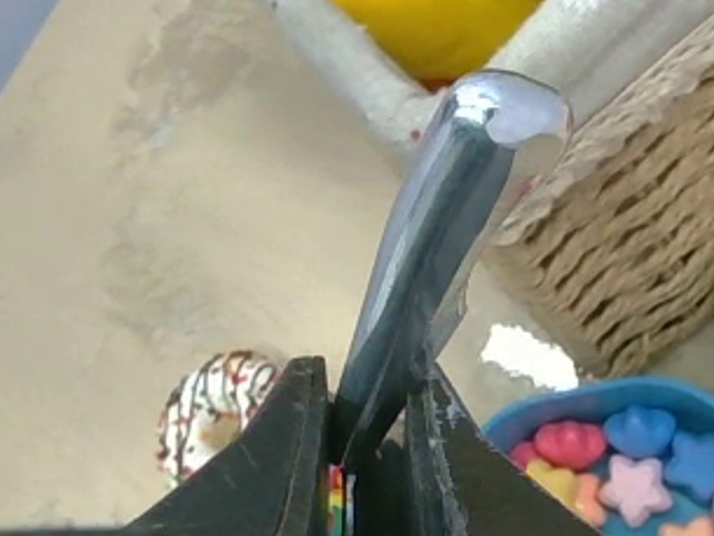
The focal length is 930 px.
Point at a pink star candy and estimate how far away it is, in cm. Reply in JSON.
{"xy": [635, 495], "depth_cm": 30.2}
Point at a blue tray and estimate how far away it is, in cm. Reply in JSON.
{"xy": [698, 413], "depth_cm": 29.3}
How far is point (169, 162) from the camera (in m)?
0.488
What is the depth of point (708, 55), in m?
0.213
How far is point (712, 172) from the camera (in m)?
0.266
